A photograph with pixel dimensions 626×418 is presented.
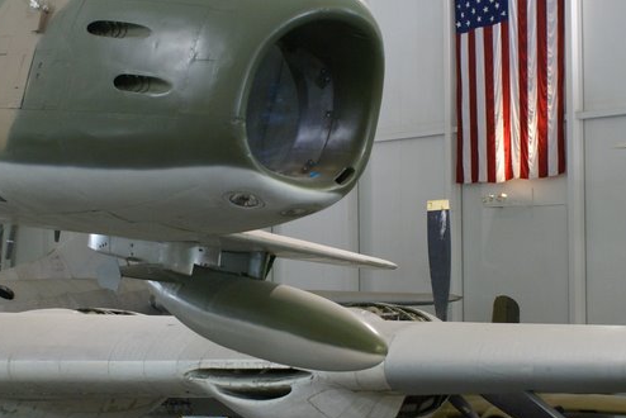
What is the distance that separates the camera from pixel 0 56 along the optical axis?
431 cm

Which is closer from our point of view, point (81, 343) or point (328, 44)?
point (328, 44)

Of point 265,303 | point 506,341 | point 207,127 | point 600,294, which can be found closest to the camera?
point 207,127

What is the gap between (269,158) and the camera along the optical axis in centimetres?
413

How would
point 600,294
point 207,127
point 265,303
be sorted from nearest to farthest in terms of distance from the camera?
point 207,127 < point 265,303 < point 600,294

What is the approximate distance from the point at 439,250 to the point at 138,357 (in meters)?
3.81

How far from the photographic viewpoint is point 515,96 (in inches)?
877

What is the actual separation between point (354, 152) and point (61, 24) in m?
1.18

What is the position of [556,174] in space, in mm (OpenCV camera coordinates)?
(4748, -677, 21686)

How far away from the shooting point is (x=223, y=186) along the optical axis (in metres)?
3.89

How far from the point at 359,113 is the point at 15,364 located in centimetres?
610

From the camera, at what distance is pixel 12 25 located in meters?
4.35

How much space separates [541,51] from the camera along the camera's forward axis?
71.9 feet

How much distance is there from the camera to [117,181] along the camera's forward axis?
4001mm

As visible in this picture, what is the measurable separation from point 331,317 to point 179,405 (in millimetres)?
18508

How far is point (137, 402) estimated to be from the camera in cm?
1085

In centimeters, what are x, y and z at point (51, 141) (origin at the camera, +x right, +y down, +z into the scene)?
(-94, -24, 408)

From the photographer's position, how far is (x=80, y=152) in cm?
402

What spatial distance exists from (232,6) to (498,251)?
19642mm

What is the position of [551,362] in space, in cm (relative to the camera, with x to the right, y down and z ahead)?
(174, 112, 805)

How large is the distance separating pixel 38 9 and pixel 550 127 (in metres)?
18.3

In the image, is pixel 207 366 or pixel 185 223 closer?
pixel 185 223

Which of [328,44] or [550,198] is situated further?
[550,198]
